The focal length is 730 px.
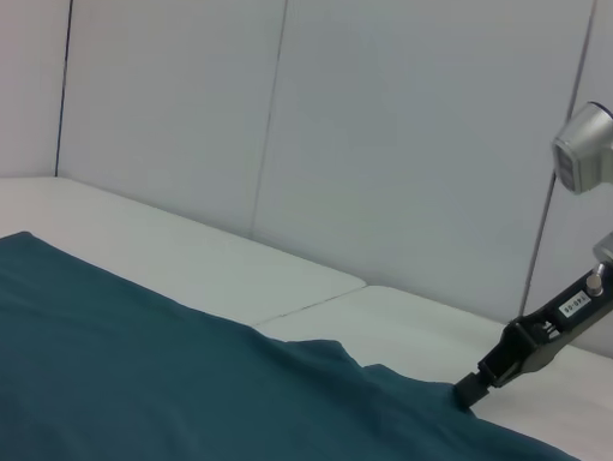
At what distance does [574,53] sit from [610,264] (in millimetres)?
354

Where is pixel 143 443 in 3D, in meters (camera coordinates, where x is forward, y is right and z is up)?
(0.456, -0.102, -0.134)

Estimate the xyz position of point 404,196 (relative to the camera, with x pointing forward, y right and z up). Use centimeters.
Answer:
(93.3, 12.4, 4.3)

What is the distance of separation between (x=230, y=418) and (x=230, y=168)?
59.7cm

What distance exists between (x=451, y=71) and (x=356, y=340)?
0.364 m

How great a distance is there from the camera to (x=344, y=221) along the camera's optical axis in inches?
38.50

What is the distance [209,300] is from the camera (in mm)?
751

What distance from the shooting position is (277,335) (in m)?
0.692

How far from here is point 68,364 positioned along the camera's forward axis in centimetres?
54.3

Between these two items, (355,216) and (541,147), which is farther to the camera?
(355,216)

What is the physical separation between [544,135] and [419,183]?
15.7 cm

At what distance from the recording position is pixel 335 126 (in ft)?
3.188

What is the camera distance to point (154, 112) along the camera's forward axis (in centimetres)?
111.6

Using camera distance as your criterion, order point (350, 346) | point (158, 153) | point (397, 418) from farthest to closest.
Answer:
point (158, 153)
point (350, 346)
point (397, 418)

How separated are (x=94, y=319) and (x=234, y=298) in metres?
0.178

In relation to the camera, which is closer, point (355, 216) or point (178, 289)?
point (178, 289)

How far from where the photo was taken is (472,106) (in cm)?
88.1

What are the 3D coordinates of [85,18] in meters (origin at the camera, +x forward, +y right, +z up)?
(1.158, -0.351, 0.338)

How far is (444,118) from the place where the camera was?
89.9 centimetres

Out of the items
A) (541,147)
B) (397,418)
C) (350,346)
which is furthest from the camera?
(541,147)

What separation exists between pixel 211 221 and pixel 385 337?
16.71 inches

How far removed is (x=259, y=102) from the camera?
1.025 m

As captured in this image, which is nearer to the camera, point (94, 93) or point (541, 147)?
point (541, 147)
